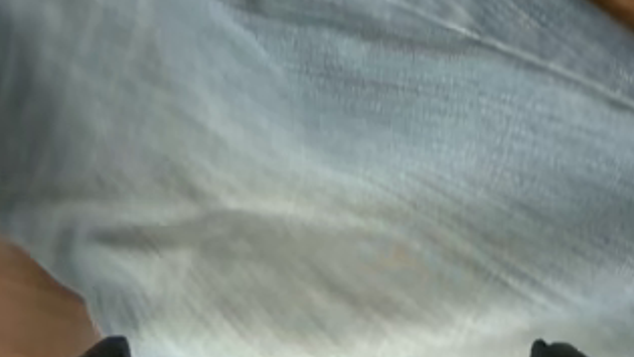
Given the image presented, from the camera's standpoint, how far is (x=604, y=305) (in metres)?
0.205

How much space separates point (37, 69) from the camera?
311 mm

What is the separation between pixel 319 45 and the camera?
0.749 ft

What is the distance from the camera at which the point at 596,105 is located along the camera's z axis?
0.192 metres

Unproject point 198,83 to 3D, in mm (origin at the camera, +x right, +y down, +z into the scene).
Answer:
(-48, -39, 267)

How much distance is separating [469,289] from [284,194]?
0.081 meters

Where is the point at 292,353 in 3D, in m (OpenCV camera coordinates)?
(-0.009, 0.070, 0.269)

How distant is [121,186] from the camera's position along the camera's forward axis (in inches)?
11.99

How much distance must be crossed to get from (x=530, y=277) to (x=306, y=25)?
0.377 ft

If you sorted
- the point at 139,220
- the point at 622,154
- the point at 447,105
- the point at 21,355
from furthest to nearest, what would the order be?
the point at 21,355 → the point at 139,220 → the point at 447,105 → the point at 622,154

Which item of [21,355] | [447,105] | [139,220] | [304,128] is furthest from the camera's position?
[21,355]

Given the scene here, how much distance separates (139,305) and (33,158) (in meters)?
0.092

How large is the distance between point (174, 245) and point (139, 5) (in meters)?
0.105

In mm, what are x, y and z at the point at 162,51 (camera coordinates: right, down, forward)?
(-64, -53, 272)

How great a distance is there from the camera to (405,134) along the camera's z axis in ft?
0.742

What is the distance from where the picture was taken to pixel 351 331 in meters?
0.255

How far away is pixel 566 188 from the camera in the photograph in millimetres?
204

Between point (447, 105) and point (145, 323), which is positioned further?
point (145, 323)

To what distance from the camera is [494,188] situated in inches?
8.51

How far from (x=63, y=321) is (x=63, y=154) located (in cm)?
9.3

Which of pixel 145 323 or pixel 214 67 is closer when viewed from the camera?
pixel 214 67

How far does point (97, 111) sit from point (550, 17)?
202 mm

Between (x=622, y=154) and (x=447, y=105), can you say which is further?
(x=447, y=105)
